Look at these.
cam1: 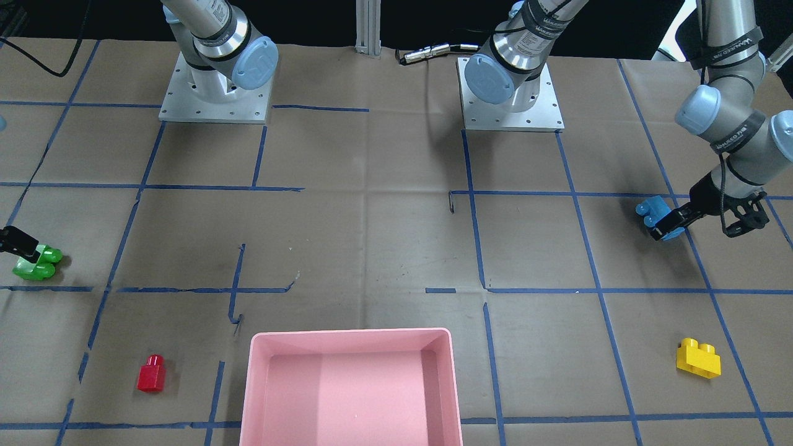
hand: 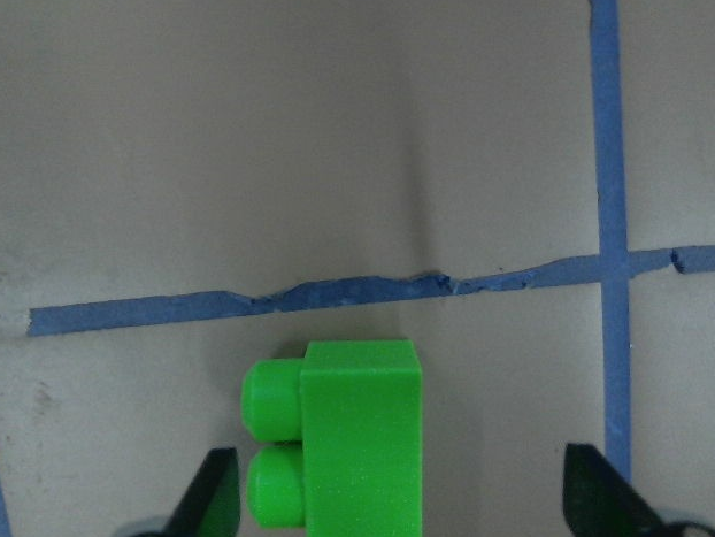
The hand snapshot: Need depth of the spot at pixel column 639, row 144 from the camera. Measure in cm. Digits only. 18.8
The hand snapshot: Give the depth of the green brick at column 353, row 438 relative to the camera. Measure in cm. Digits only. 16.7
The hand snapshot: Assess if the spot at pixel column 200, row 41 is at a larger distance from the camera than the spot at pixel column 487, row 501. Nope
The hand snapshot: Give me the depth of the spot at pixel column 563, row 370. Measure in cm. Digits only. 20.0
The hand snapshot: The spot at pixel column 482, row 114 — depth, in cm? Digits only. 18.5
